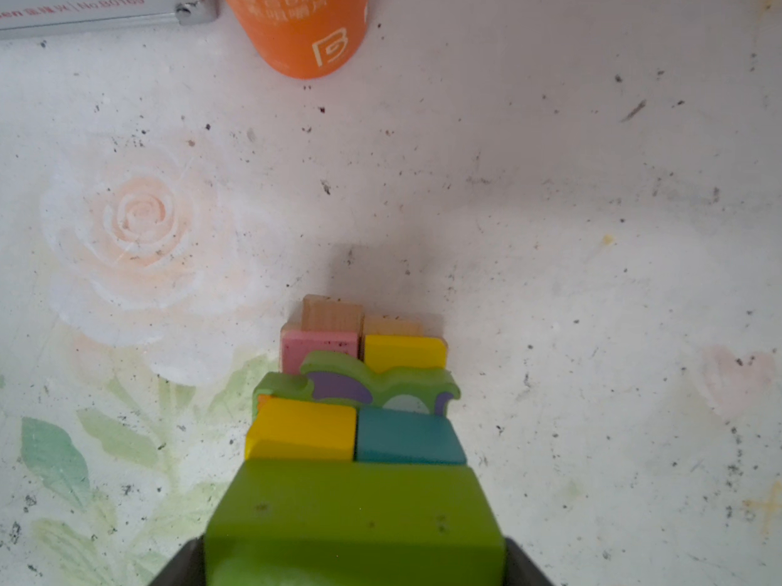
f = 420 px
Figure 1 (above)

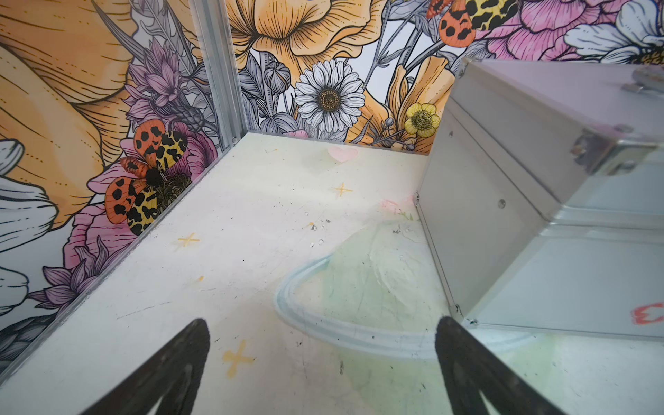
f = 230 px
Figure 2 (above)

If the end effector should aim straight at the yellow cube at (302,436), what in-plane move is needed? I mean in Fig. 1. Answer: Shift 0.011 meters to the left and 0.008 meters up.
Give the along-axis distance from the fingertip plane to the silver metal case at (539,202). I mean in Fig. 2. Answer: The silver metal case at (539,202) is 0.048 meters ahead.
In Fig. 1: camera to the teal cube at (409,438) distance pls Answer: Looks like 0.121 meters.
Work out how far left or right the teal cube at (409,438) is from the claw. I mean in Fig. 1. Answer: Estimate: 0.019 meters to the right.
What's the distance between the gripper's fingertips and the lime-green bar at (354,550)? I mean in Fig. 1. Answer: My estimate: 0.013 meters.
